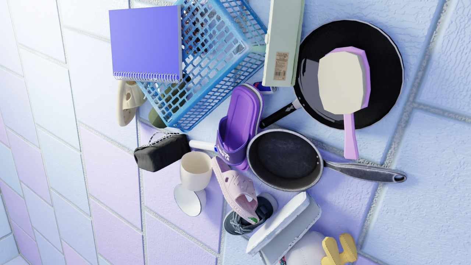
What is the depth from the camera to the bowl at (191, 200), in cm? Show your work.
Edges: (177, 184), (197, 215)
Real size across the view ≈ 12.0 cm
Size in the image = √((197 − 177)² + (215 − 184)²) = 37 px
Focal length ≈ 340 px
Depth = focal length × real size / size in the image = 340 × 12.0 / 37 = 110.3 cm
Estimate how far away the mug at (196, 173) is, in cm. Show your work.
Edges: (195, 151), (195, 191)
Real size across the view ≈ 12.3 cm
Size in the image = 191 − 151 = 40 px
Depth = focal length × real size / size in the image = 340 × 12.3 / 40 = 104.5 cm
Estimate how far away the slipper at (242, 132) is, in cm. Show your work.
Edges: (249, 84), (229, 165)
Real size across the view ≈ 21.1 cm
Size in the image = √((249 − 229)² + (165 − 84)²) = 83 px
Depth = focal length × real size / size in the image = 340 × 21.1 / 83 = 86.4 cm
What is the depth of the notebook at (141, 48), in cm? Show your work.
Edges: (145, 7), (145, 81)
Real size across the view ≈ 17.7 cm
Size in the image = 81 − 7 = 74 px
Depth = focal length × real size / size in the image = 340 × 17.7 / 74 = 81.3 cm
